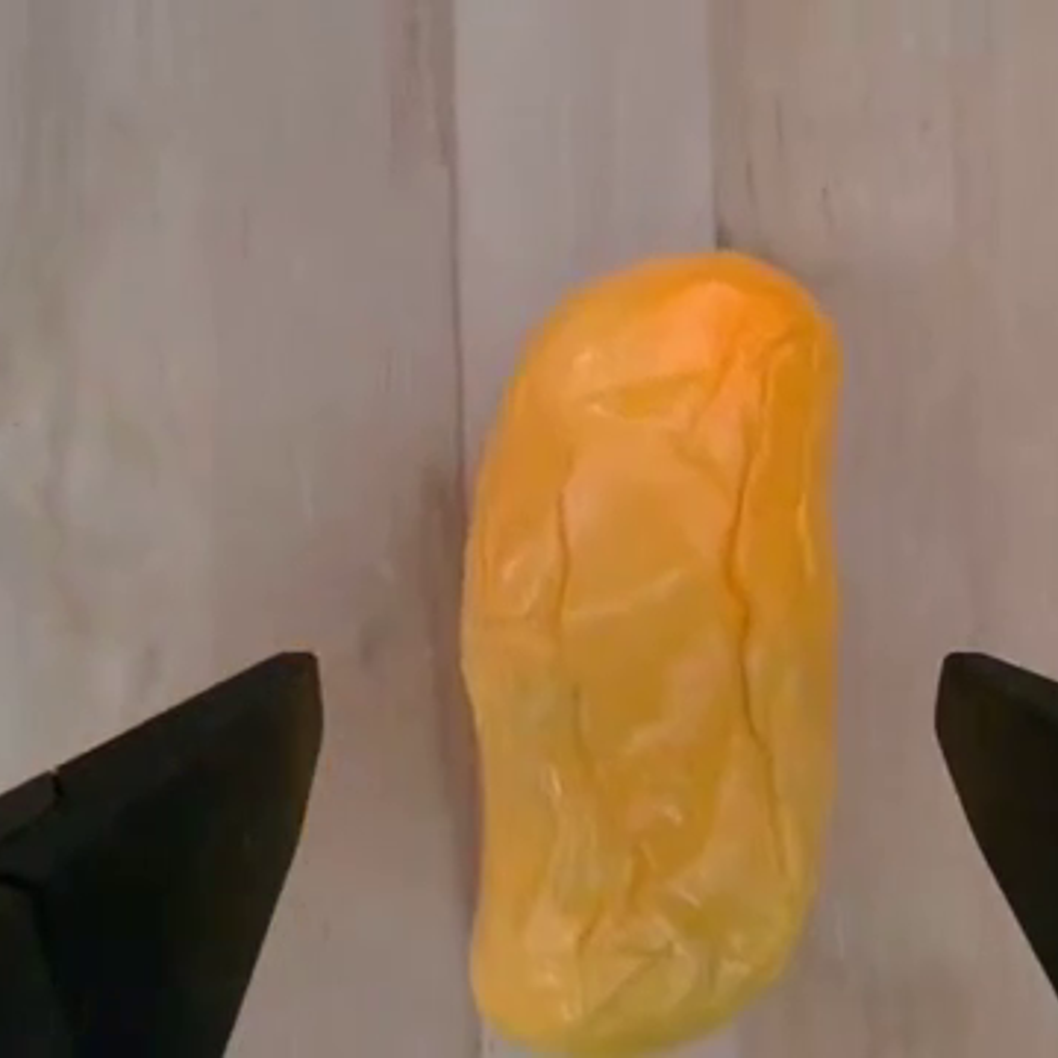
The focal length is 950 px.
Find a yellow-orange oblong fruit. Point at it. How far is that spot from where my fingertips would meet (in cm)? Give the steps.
Where the fingertips would meet: at (640, 704), depth ~ 11.0 cm
Yellow-orange oblong fruit: at (653, 771), depth ~ 12.4 cm
Forward = object depth - fingertip depth = 12.4 - 11.0 = 1.4 cm
Right of the fingertips ~ 0.3 cm
Down from the fingertips ~ 1.1 cm
Distance = sqrt(forward**2 + right**2 + down**2) = sqrt(1.4**2 + 0.3**2 + 1.1**2) = 1.8 cm
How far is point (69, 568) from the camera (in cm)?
16.2
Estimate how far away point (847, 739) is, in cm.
17.9
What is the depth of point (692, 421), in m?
0.12
